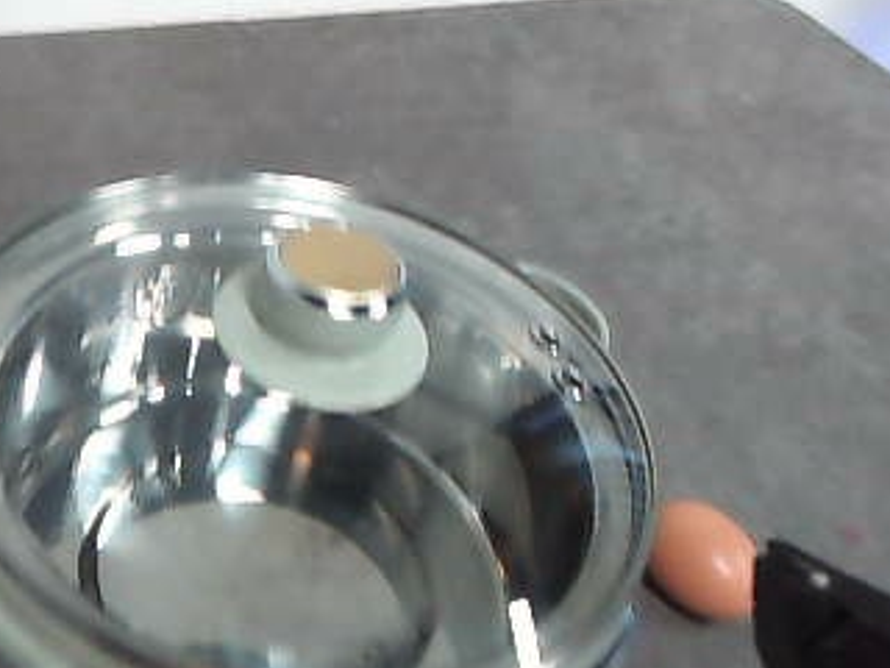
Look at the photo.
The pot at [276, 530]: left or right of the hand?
left
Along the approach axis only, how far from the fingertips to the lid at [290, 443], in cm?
34.5 centimeters
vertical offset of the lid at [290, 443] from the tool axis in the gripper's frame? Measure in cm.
14.6 centimeters down
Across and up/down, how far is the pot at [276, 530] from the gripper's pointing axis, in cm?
2.3 centimeters to the left; 18.5 centimeters down
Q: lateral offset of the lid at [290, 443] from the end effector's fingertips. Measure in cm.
1.7 centimeters to the left
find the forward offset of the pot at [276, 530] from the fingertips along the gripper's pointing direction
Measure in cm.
34.4 centimeters
